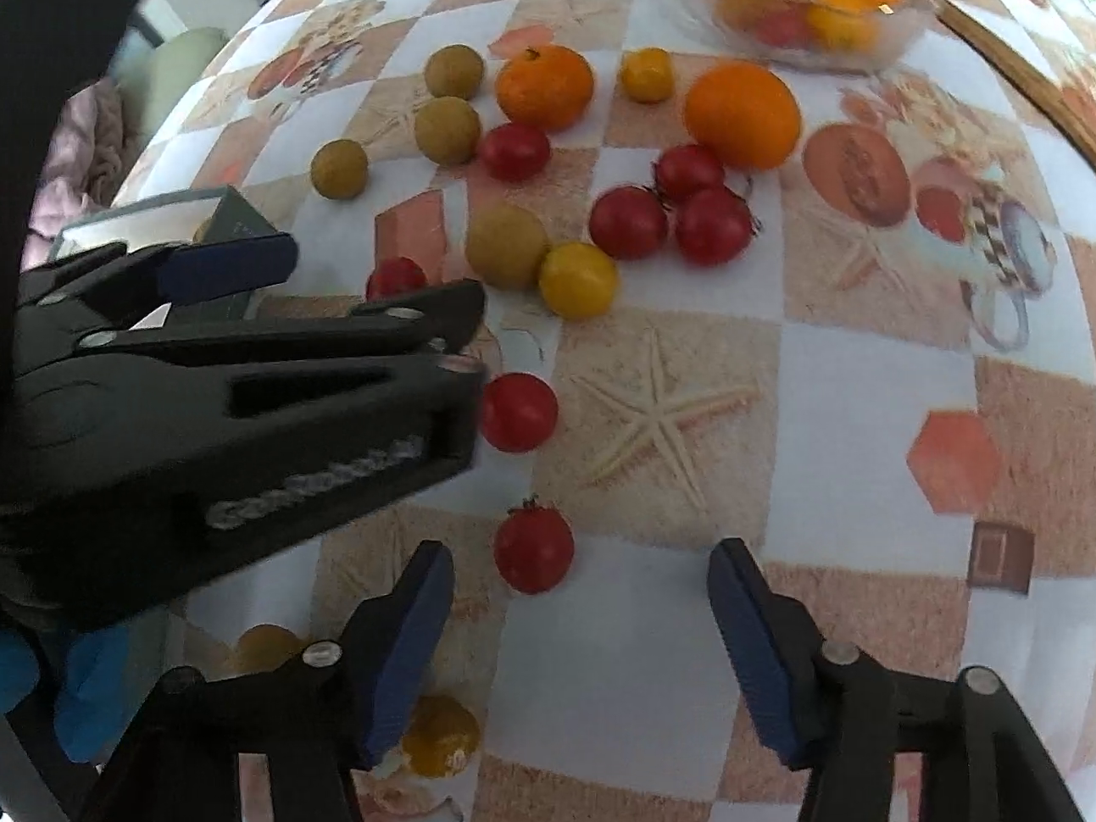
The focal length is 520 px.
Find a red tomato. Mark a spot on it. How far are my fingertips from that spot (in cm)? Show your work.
Where the fingertips would meet: pixel (583, 562), depth ≈ 12.9 cm
Red tomato: pixel (533, 547), depth ≈ 12.1 cm
Forward = object depth - fingertip depth = 12.1 - 12.9 = -0.8 cm
Right of the fingertips ≈ -1.2 cm
Down from the fingertips ≈ -0.6 cm
Total distance = √(forward² + right² + down²) = √((-0.8)² + (-1.2)² + (-0.6)²) = 1.6 cm
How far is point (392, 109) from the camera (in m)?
0.202
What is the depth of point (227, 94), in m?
0.252
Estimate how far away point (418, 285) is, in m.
0.152
